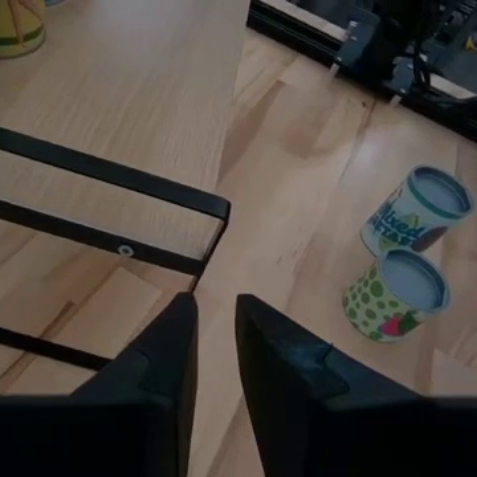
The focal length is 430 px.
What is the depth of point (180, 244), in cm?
19.7
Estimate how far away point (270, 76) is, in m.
0.636
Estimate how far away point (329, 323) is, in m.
0.379
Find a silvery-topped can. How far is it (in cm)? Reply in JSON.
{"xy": [428, 204], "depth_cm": 38.5}
